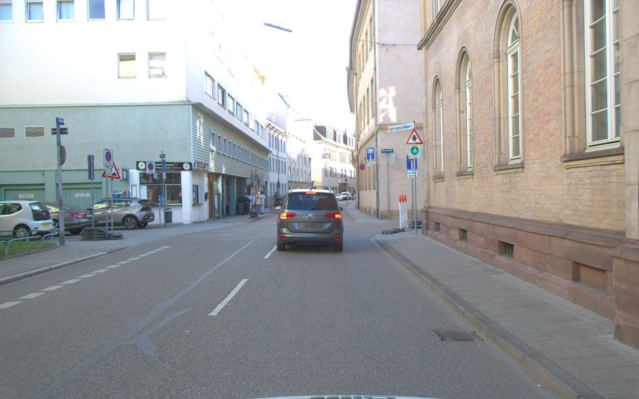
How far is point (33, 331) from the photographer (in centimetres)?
644

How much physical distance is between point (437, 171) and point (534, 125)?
7.89 meters

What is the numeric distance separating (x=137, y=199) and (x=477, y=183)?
62.4ft

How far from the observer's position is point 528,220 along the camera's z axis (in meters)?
8.81

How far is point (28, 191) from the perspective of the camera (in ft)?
97.5

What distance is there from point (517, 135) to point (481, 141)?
4.28 ft

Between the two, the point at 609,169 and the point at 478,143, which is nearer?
the point at 609,169

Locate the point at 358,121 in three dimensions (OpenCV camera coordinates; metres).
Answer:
(2.95, -6.12, 46.36)

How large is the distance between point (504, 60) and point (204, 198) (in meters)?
25.4

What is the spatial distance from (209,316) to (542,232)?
495cm

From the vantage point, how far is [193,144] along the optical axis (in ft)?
96.7

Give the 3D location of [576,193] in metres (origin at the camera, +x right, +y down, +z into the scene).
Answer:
(3.32, -0.03, 7.10)

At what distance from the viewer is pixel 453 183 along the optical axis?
14051 mm

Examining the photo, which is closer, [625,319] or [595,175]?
[625,319]

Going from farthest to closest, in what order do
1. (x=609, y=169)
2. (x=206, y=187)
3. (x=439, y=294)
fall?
1. (x=206, y=187)
2. (x=439, y=294)
3. (x=609, y=169)

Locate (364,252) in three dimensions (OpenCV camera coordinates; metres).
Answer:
(1.07, 1.42, 14.26)

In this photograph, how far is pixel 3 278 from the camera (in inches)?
425

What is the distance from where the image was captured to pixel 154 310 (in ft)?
23.7

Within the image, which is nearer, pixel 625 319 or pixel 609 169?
pixel 625 319

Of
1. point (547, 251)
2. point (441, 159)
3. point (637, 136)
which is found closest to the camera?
point (637, 136)

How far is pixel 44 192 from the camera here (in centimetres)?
2921

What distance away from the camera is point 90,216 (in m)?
22.9

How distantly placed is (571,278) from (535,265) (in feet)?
4.00
